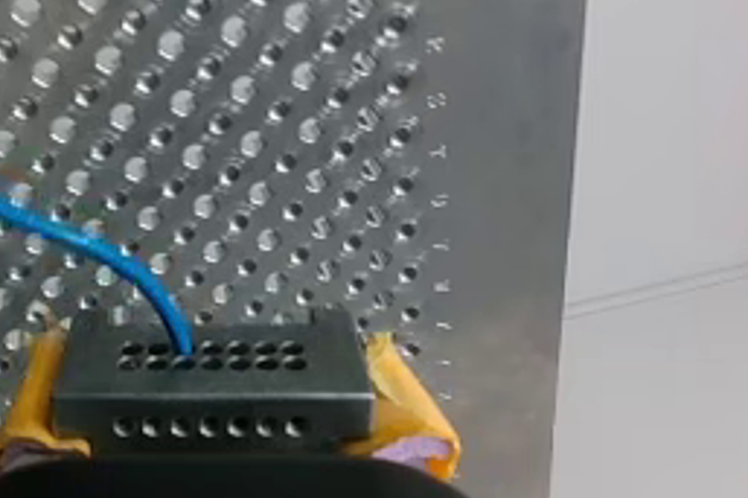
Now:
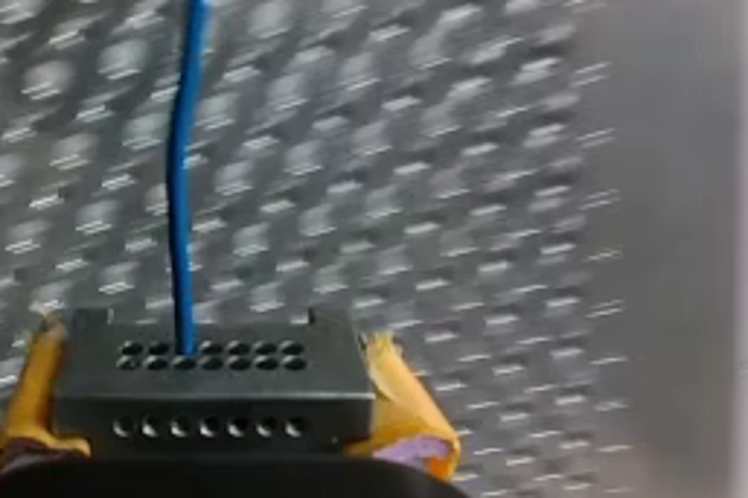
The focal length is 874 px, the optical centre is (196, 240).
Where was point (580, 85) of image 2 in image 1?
[410, 0]
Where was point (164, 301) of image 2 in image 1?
[38, 170]
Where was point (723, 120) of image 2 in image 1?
[543, 40]
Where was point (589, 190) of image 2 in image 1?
[419, 96]
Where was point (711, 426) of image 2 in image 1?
[533, 312]
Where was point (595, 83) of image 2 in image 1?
out of view
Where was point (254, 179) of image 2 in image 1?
[116, 66]
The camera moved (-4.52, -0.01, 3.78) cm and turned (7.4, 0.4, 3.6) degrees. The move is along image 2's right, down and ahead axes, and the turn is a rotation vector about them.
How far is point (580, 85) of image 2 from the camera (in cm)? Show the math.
Same point in image 1: (410, 0)
Lens distortion: small
Without the rotation = (410, 0) rotated by (-7.4, -0.4, -3.6) degrees = (386, 106)
Shift in x = 386 − 580 = -194 px
Pixels from centre = 386 − 196 = 190 px
Depth = (focal length × move right − pixels from centre × move ahead) ÷ shift = (874 × (-4.52) − 190 × 3.78) ÷ (-194) = (-3950.48 − 718.2) ÷ (-194) = -4668.68 ÷ (-194) = 24.1 cm
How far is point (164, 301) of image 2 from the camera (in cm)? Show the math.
Same point in image 1: (38, 170)
Lens distortion: small
Without the rotation = (38, 170) rotated by (-7.4, -0.4, -3.6) degrees = (31, 293)
Shift in x = 31 − 164 = -133 px
Pixels from centre = 31 − 196 = -165 px
Depth = (focal length × move right − pixels from centre × move ahead) ÷ shift = (874 × (-4.52) − (-165) × 3.78) ÷ (-133) = (-3950.48 − (-623.7)) ÷ (-133) = -3326.78 ÷ (-133) = 25.0 cm
